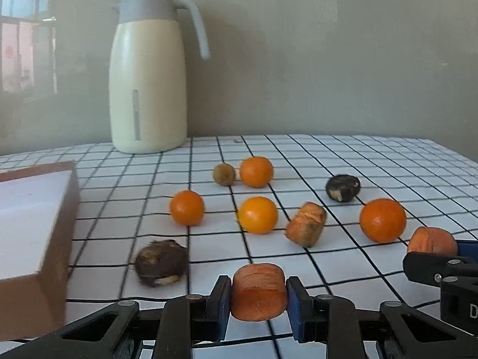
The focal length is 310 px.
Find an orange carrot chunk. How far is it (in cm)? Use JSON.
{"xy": [258, 291], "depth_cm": 13.5}
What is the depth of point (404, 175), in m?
0.43
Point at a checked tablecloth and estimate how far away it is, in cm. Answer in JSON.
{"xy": [404, 172], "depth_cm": 44.3}
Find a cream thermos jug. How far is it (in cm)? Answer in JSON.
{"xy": [148, 73], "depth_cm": 41.7}
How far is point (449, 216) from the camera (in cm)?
31.3
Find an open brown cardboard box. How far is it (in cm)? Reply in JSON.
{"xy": [12, 280], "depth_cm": 12.1}
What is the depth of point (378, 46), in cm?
57.8
